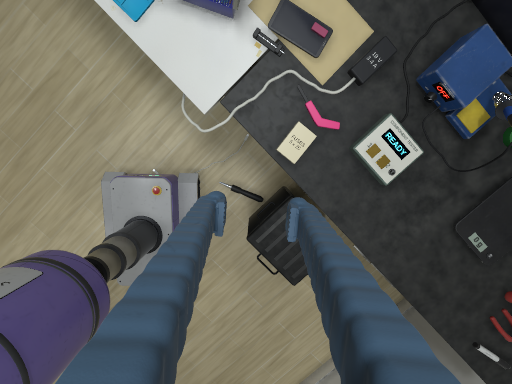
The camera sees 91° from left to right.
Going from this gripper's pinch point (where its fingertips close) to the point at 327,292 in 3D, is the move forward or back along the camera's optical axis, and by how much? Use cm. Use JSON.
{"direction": "back", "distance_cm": 17.8}

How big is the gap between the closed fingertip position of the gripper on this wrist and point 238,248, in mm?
1264

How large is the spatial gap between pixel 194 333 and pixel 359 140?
155.5 centimetres

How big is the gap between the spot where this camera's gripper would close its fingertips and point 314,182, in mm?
436

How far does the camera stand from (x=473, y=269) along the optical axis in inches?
29.41

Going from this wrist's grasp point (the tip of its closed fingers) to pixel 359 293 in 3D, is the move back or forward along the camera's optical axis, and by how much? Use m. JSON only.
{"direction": "back", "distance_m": 0.196}

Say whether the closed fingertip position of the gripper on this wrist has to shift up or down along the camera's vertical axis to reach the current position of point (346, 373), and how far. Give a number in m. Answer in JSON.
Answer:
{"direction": "down", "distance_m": 0.036}

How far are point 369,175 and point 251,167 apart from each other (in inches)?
32.38

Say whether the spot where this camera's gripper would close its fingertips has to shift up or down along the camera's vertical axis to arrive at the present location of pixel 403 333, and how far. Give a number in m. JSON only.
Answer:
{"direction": "down", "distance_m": 0.019}

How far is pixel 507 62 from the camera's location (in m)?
0.573

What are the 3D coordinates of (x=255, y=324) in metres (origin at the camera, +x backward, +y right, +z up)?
(-1.605, -0.003, -0.840)

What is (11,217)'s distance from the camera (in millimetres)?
1485

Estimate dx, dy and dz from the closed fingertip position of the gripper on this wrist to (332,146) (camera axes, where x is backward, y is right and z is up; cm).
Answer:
(-38.5, 20.7, 15.1)

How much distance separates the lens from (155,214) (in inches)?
48.86

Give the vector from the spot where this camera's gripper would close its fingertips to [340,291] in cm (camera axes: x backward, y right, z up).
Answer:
(19.1, 3.7, -1.6)

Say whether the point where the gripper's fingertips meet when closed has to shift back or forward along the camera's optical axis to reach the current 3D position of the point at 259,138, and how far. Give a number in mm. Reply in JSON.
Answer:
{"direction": "forward", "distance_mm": 381}

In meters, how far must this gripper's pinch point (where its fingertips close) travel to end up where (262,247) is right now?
0.882

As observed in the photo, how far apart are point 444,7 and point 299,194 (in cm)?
98.8

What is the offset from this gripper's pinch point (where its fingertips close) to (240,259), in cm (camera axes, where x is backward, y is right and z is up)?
(-123.2, -9.4, -38.1)

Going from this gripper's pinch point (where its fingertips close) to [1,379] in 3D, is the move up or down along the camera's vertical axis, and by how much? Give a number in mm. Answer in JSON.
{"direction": "down", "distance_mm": 282}
